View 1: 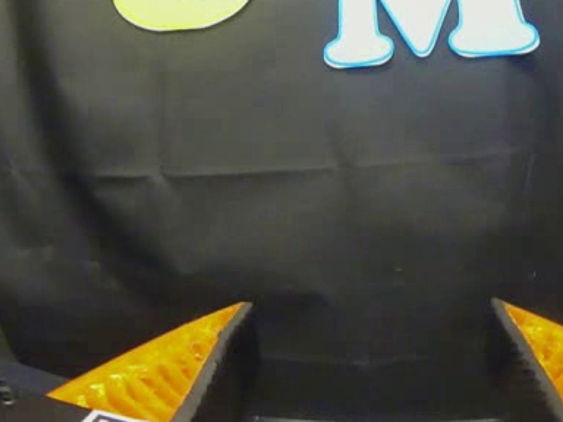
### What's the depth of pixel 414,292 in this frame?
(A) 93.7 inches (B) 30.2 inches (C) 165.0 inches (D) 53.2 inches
(B) 30.2 inches

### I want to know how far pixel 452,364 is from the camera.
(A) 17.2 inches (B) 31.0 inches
(B) 31.0 inches

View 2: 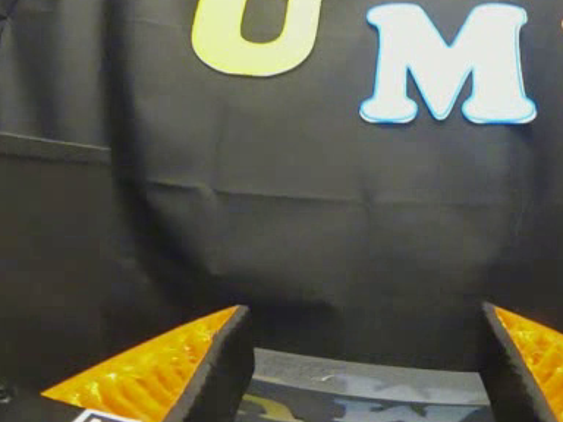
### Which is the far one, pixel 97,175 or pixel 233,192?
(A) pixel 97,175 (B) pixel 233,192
(B) pixel 233,192

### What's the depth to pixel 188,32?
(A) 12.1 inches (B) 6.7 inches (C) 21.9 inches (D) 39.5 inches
(D) 39.5 inches

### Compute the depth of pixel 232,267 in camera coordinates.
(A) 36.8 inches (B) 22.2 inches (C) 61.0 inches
(A) 36.8 inches

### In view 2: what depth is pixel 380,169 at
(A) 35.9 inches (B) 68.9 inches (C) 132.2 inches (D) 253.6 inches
(A) 35.9 inches

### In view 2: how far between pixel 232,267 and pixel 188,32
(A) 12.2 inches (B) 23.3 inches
(B) 23.3 inches

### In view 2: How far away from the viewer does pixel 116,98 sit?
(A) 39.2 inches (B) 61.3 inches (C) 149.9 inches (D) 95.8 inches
(A) 39.2 inches

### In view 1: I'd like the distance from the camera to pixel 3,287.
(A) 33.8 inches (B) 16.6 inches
(A) 33.8 inches

